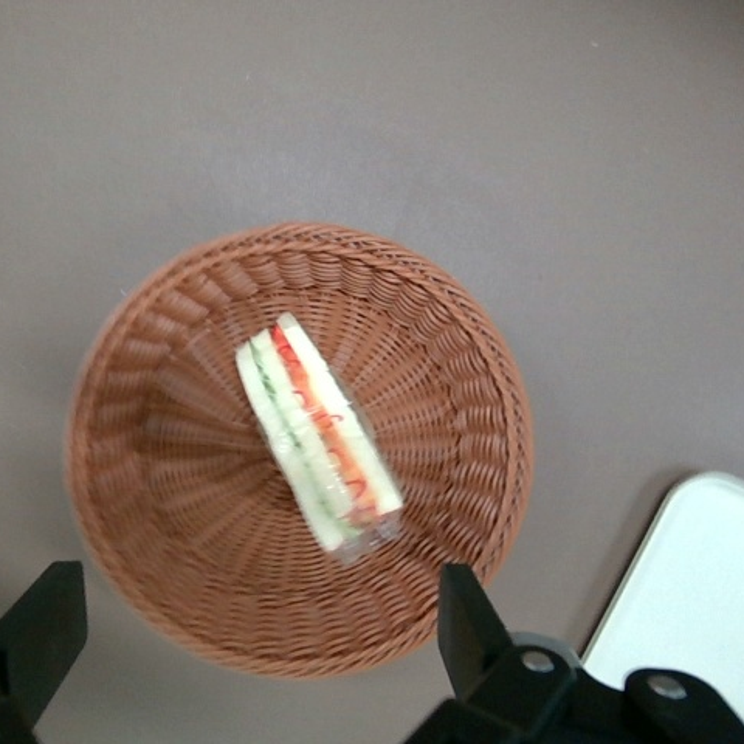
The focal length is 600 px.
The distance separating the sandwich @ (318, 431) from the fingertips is 17 cm.
